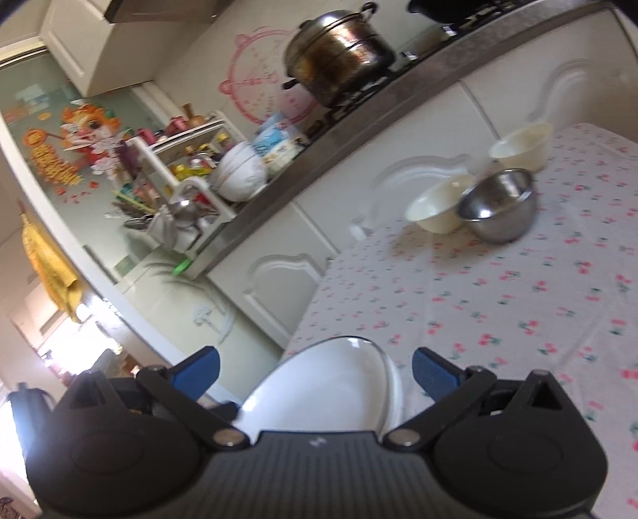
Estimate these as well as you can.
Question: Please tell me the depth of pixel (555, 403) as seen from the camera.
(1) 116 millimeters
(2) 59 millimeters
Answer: (2) 59 millimeters

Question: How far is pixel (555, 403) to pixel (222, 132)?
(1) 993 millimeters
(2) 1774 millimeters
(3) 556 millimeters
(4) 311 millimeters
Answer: (1) 993 millimeters

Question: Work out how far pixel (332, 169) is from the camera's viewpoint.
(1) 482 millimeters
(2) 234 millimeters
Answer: (1) 482 millimeters

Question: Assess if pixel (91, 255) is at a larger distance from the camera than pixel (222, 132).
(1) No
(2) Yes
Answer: (1) No

